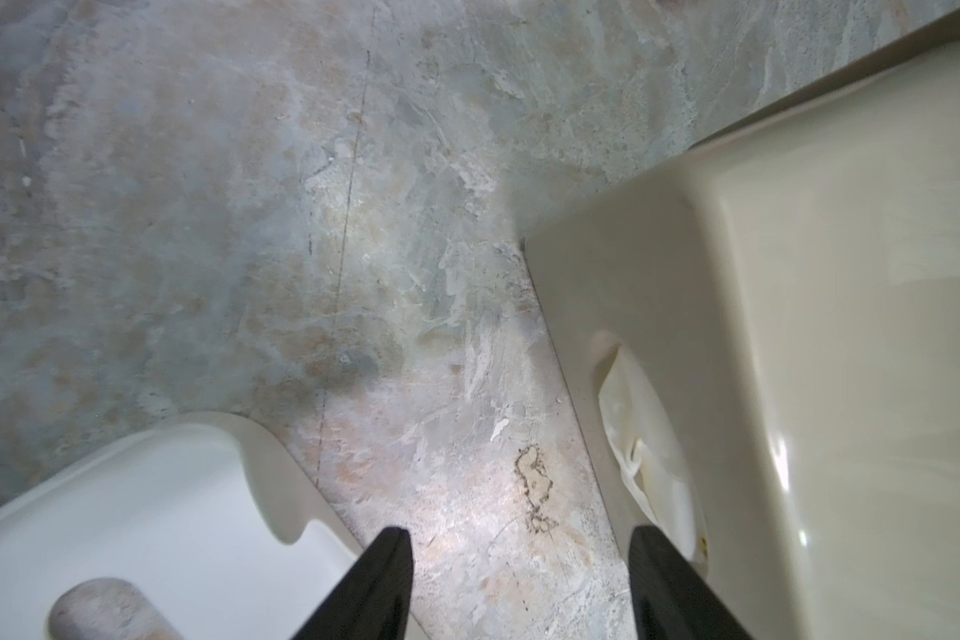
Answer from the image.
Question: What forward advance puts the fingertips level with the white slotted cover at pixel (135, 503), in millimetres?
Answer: About 22 mm.

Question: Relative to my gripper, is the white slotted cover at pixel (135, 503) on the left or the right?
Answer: Left.

